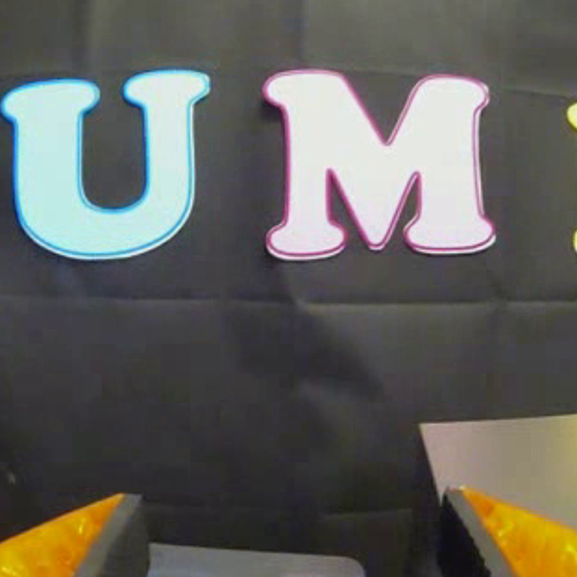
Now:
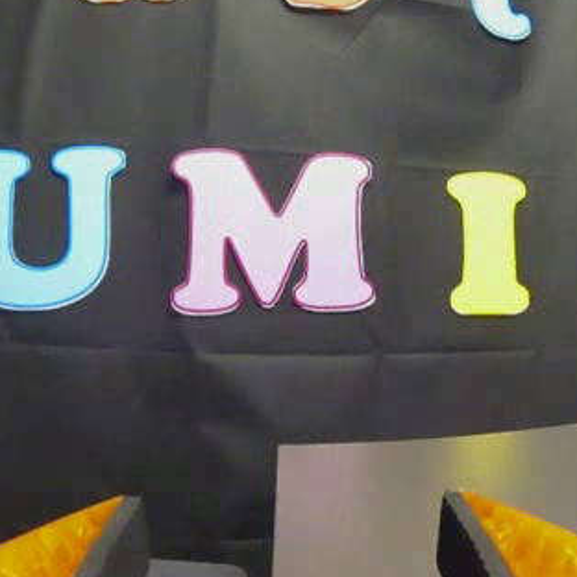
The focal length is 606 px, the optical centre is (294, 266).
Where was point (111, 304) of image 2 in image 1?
[199, 248]
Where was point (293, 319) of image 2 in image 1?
[404, 262]
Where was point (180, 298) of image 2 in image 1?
[277, 240]
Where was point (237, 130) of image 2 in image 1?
[336, 49]
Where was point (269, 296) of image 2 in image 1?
[378, 237]
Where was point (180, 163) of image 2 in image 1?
[273, 86]
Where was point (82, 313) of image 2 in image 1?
[164, 260]
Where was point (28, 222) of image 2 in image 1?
[100, 159]
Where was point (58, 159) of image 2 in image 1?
[131, 87]
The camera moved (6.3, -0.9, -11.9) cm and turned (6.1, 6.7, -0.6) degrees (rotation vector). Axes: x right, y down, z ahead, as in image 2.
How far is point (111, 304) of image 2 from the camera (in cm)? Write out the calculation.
Same point in image 1: (199, 248)
Lens distortion: too large to triangulate
Depth ≈ 96.3 cm
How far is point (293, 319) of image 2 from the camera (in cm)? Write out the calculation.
Same point in image 1: (404, 262)
Lens distortion: too large to triangulate
Depth ≈ 102.0 cm
